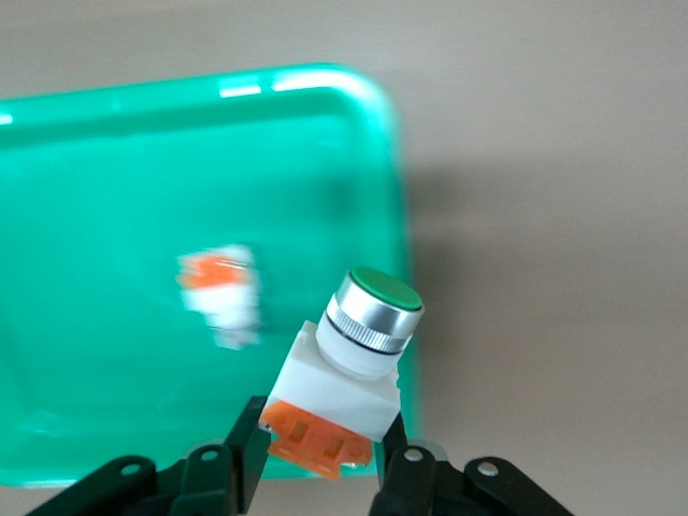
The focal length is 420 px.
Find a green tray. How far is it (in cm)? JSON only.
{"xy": [125, 180], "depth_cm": 25.9}
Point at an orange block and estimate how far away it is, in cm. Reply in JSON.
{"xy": [312, 443], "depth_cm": 13.2}
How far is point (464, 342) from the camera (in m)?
0.282
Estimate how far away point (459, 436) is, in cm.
30.6
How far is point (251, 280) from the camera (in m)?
0.273
